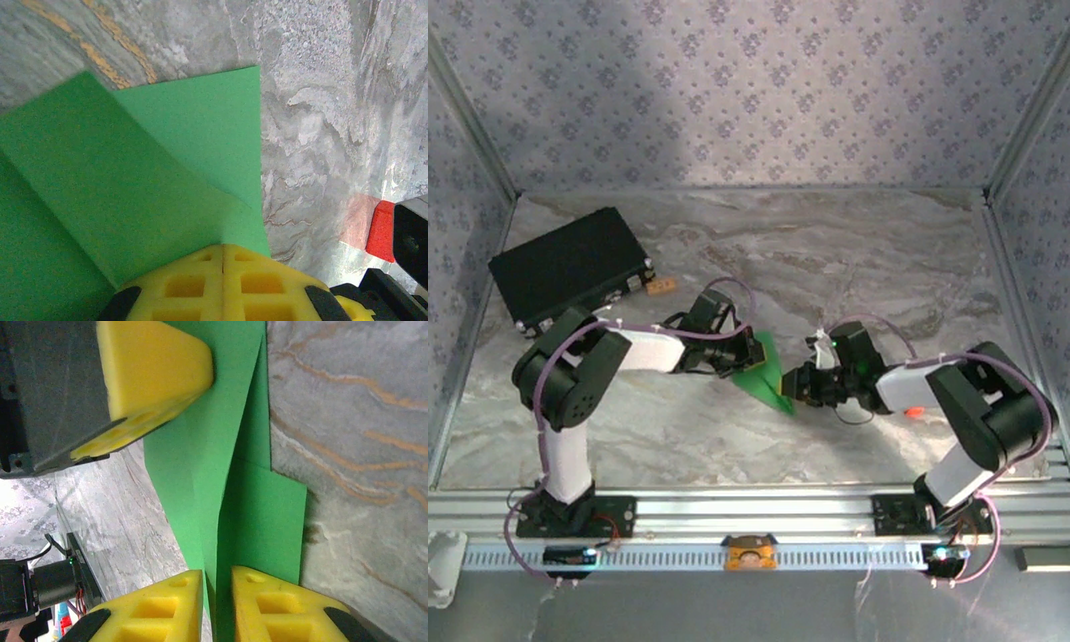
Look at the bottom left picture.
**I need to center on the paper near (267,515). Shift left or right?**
right

